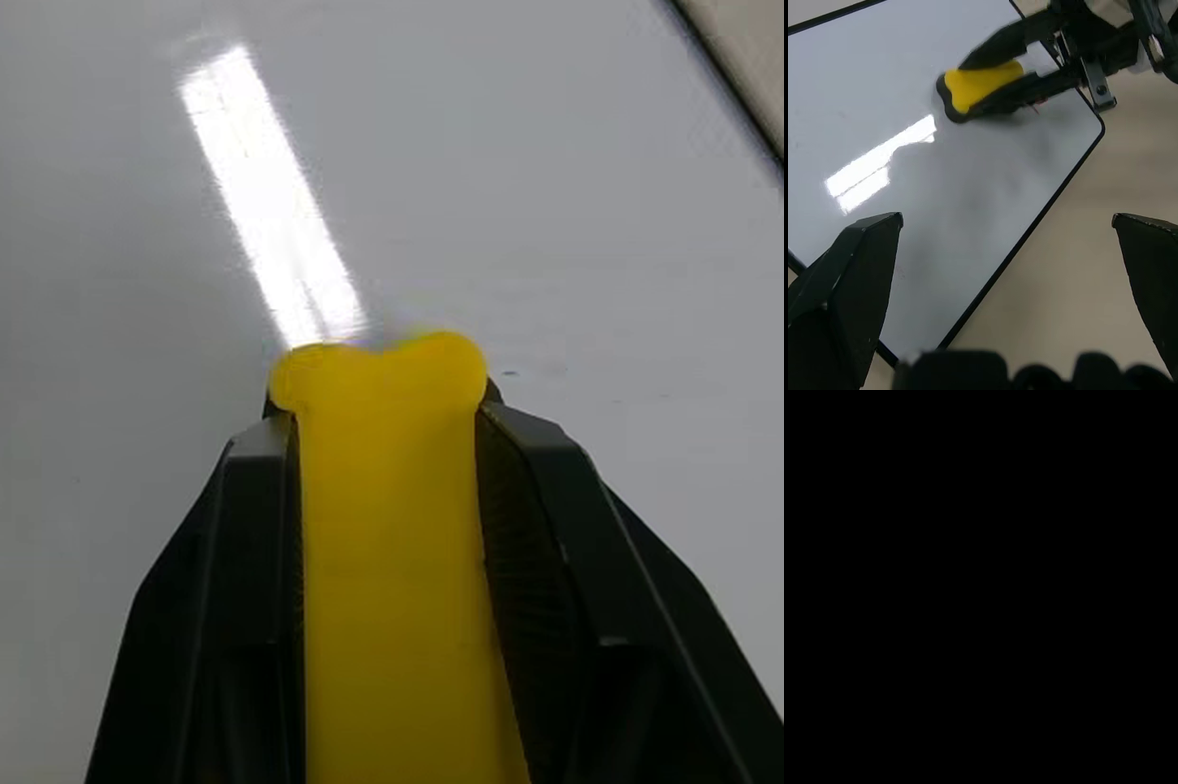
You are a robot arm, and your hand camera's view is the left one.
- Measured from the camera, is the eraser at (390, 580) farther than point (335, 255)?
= no
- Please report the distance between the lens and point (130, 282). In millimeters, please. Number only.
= 122
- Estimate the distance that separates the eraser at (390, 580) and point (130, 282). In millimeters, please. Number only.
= 69
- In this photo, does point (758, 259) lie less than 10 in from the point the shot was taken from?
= yes
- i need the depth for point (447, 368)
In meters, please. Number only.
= 0.098
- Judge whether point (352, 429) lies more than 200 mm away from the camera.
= no
